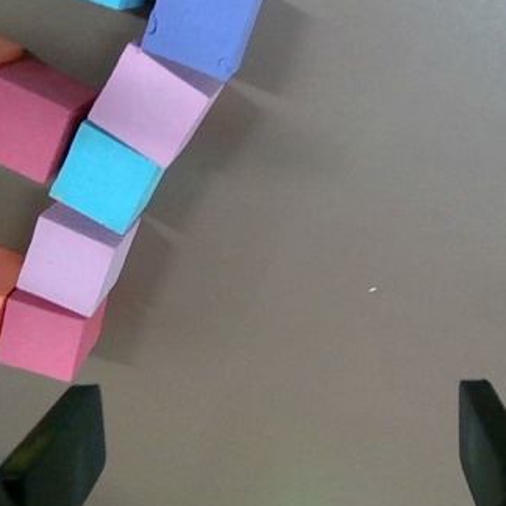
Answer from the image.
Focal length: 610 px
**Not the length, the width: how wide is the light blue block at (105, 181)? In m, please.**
Close to 0.061 m.

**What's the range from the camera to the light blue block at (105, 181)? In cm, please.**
I'd say 41.5 cm.

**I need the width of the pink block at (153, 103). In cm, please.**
I'd say 6.3 cm.

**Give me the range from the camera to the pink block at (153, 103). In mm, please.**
That's 396 mm.

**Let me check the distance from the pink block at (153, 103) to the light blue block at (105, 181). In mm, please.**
The distance is about 67 mm.

